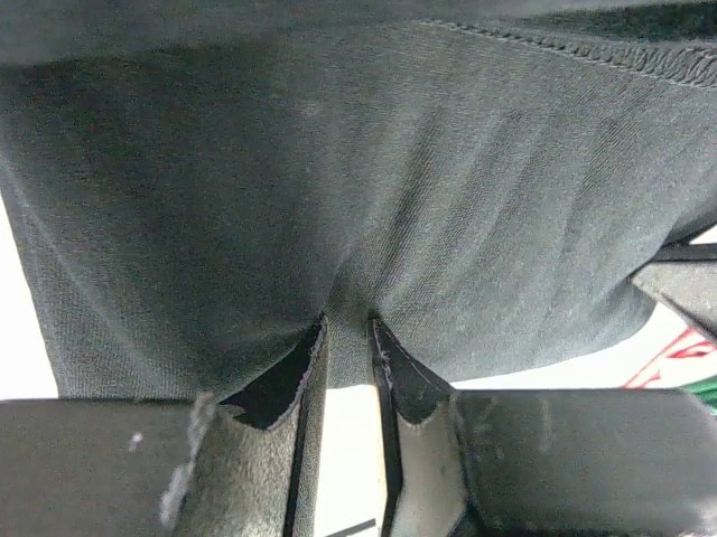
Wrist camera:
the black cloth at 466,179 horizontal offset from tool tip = 1.4 inches to the right
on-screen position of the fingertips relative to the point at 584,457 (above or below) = above
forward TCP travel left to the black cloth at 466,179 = 0.8 inches
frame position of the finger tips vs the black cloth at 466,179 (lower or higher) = lower
